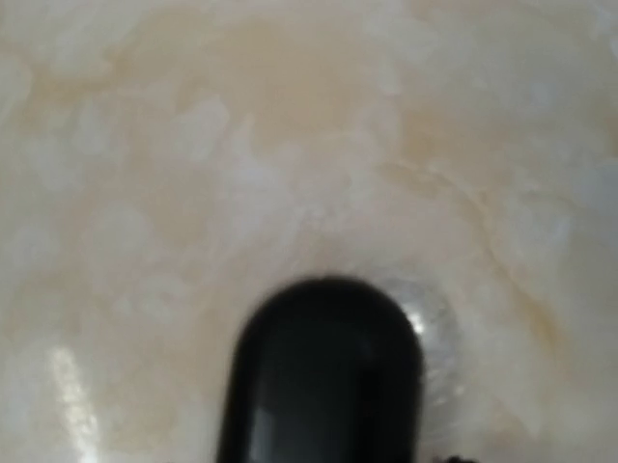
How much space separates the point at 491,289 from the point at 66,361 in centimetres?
10.7

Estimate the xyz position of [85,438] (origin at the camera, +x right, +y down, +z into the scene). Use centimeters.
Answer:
(-5.4, 5.1, 11.0)

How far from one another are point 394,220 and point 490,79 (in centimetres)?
5.0

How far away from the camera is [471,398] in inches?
4.09

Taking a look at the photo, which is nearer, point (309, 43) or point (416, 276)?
point (416, 276)

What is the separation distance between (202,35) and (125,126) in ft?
0.122

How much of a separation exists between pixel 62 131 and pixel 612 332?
160 mm

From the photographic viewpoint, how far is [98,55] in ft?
0.482

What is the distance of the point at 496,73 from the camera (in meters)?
0.128

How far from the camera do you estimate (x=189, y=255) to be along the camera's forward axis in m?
0.122

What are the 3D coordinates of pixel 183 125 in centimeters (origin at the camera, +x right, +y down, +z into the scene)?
(-3.4, -3.0, 13.4)

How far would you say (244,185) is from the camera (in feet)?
0.414

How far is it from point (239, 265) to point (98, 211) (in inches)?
1.72

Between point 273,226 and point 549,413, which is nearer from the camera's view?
point 549,413

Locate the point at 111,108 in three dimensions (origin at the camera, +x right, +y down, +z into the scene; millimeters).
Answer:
(-58, -37, 139)

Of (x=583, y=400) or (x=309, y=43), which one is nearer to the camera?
(x=583, y=400)

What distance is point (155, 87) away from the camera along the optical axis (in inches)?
5.50

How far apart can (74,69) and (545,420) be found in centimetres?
16.6

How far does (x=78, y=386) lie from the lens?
4.51 inches

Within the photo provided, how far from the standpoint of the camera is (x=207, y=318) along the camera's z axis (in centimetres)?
11.6

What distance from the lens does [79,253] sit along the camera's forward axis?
12.6cm
